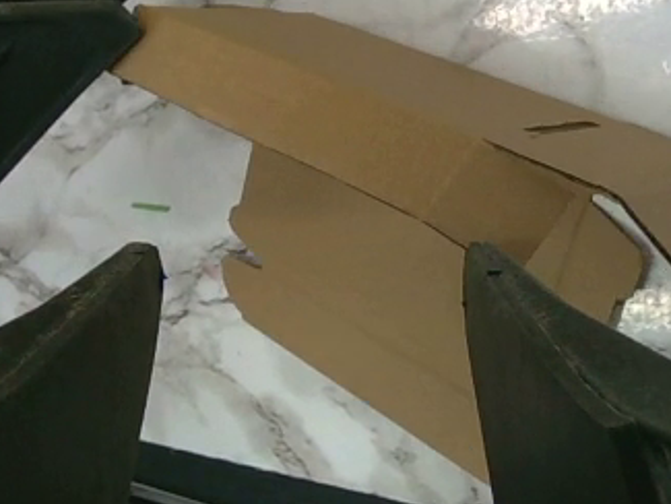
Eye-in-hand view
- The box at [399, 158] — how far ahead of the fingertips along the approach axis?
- Roughly 0.038 m.
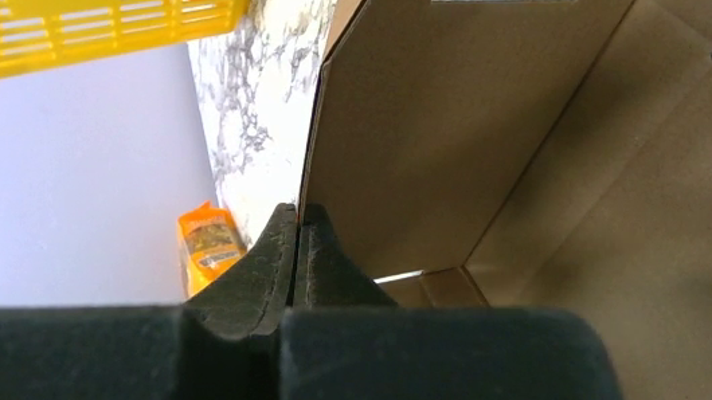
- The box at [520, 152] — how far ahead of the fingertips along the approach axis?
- Roughly 0.032 m.
